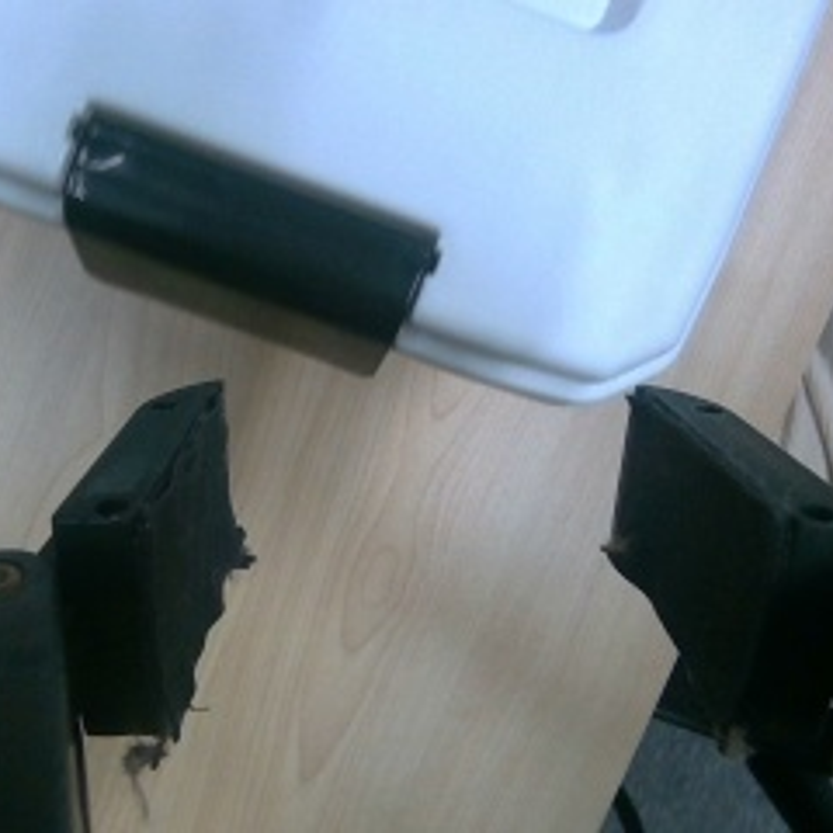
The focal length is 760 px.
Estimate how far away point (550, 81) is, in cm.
14.0
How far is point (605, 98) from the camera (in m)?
0.141
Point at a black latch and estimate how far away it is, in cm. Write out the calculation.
Location: (237, 234)
Edges: (66, 180), (411, 305)
Size in the image = √((411 − 66)² + (305 − 180)²) = 367 px
True size ≈ 6.7 cm
Distance from the camera = focal length × true size ÷ size in the image = 760 × 6.7 ÷ 367 = 13.9 cm
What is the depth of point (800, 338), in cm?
29.1
